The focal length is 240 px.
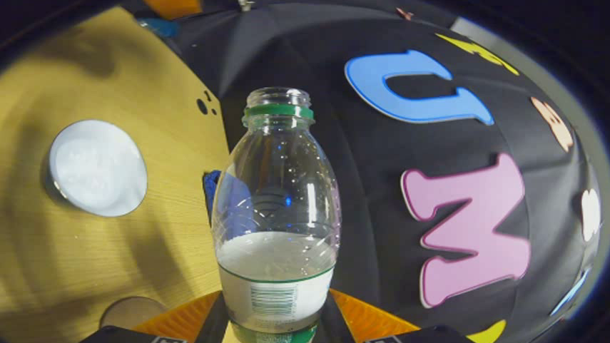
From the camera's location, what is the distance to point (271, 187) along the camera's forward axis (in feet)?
0.31

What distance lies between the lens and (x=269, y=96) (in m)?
0.11

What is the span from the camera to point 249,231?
0.09 meters

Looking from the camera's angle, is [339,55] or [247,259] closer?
[247,259]

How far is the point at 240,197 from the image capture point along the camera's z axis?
3.76 inches

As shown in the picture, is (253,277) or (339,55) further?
(339,55)

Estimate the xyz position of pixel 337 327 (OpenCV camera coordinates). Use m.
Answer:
(0.019, 0.080, 0.086)

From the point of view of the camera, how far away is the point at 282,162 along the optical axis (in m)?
0.10

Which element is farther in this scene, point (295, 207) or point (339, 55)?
point (339, 55)

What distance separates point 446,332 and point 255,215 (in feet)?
0.34

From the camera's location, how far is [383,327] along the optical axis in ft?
0.27

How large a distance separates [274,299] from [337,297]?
0.05 metres

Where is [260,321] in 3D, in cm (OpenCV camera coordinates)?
(-2.1, 8.4, 9.3)

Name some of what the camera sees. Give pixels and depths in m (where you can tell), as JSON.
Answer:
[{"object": "round tan coaster", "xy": [132, 311]}, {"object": "bottle", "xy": [276, 234], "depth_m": 0.092}, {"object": "teacup", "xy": [97, 167]}]

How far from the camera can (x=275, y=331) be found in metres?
0.09

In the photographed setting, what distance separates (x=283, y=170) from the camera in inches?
3.86

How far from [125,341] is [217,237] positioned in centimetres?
6.9

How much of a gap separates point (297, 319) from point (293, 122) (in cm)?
11.0
